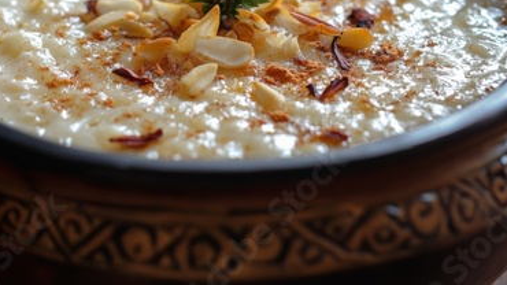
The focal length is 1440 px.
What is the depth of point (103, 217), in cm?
27.5
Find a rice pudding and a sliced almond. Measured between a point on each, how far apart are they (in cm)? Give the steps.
Rice pudding: at (245, 70), depth ≈ 32.7 cm
Sliced almond: at (224, 51), depth ≈ 32.8 cm
Gap in the image plane ≈ 0.7 cm
Depth gap = 32.8 - 32.7 = 0.1 cm
Distance = √(gap in the image plane² + depth gap²) = √(0.7² + 0.1²) = 0.7 cm
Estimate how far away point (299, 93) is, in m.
0.317
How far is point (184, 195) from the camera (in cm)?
27.1
